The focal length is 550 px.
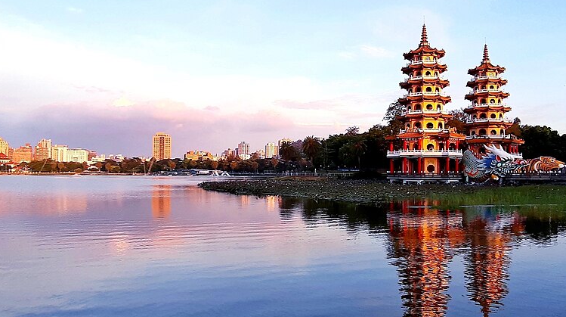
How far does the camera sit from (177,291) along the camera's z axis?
1390 centimetres

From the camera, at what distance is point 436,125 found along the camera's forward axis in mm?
67925

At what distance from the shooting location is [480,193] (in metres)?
45.0

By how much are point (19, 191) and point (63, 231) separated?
167 feet

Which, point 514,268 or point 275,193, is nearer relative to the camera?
point 514,268

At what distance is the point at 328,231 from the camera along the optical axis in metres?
25.7

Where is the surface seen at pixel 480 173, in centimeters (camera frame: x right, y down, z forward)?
(2129, 164, 5870)

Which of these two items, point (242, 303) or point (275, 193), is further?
point (275, 193)

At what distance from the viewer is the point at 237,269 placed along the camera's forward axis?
54.4 ft

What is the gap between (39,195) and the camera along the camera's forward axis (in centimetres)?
5911

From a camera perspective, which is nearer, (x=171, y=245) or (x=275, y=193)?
(x=171, y=245)

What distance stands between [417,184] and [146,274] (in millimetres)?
47900

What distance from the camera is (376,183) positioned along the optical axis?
64952 millimetres

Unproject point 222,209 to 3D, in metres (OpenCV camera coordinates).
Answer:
(-4.28, 3.66, 39.25)

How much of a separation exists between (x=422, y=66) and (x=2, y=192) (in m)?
52.9

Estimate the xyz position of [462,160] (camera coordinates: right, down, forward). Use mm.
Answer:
(21778, 190, 65953)

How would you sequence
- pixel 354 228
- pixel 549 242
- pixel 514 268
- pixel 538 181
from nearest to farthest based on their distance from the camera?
1. pixel 514 268
2. pixel 549 242
3. pixel 354 228
4. pixel 538 181

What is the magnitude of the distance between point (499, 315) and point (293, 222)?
18902 millimetres

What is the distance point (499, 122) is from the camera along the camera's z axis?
7000 cm

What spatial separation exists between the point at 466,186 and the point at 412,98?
1740 centimetres

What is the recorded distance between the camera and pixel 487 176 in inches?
2284

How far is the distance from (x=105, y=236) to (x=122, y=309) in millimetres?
13244

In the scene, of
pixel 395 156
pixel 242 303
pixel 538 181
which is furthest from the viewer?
pixel 395 156
